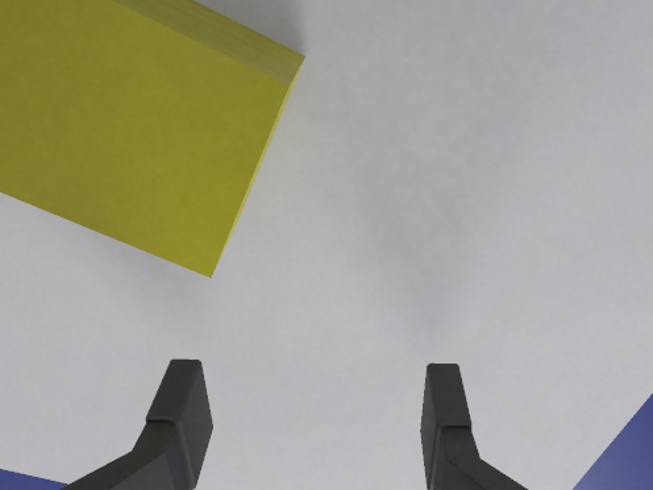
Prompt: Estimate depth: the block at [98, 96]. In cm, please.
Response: About 9.4 centimeters

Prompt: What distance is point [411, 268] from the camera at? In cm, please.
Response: About 13.1 centimeters

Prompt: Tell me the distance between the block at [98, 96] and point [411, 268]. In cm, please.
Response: About 7.5 centimeters

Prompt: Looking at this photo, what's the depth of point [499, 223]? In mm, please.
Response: About 123 millimeters

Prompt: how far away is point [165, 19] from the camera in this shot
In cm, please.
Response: About 9.0 centimeters

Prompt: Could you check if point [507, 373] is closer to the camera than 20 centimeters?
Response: Yes

